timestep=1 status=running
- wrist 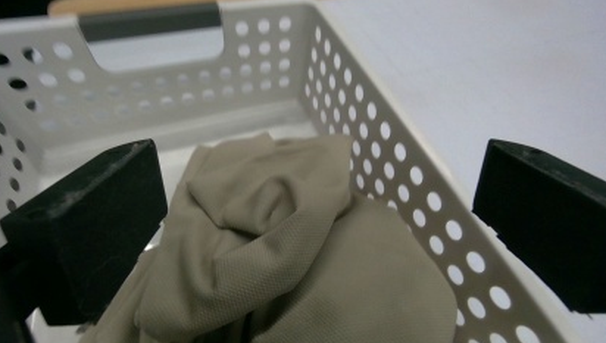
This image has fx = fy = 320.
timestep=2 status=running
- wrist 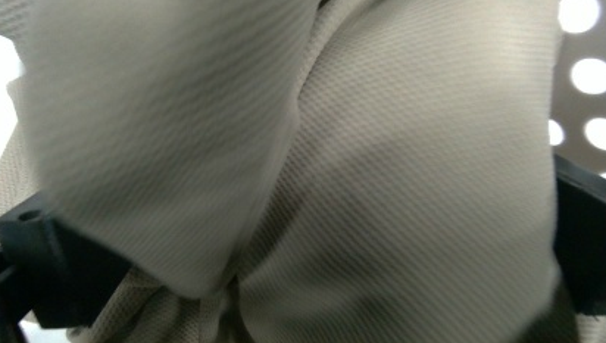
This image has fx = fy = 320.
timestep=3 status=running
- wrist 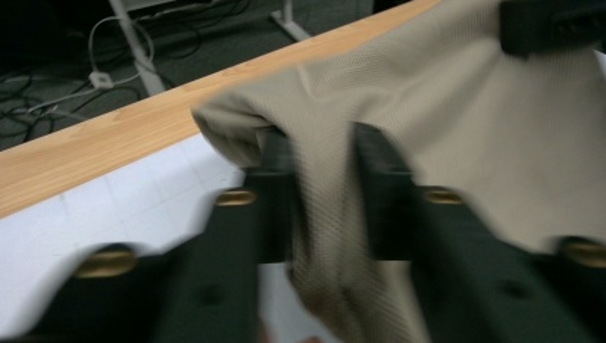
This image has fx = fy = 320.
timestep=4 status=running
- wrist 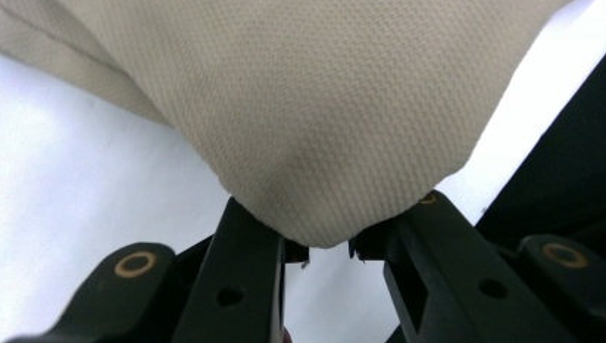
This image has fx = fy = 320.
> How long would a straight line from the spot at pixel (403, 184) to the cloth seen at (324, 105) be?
Just about 0.025 m.
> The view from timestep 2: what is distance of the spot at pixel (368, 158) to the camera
Depth: 0.060 m.
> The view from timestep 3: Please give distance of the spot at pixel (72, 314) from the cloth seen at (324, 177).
Somewhere around 0.068 m.
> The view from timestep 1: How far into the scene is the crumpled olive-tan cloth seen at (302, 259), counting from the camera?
Depth: 0.123 m.
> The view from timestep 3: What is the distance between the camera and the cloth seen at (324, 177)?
It's 0.099 m away.
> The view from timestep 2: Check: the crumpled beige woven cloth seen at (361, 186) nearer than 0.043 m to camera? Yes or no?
No.
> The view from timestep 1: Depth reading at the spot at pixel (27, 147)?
Approximately 0.203 m.
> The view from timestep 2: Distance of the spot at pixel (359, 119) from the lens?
The camera is 0.061 m from the spot at pixel (359, 119).
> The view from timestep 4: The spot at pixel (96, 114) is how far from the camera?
I'd say 0.104 m.
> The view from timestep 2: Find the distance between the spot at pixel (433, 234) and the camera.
It's about 0.060 m away.
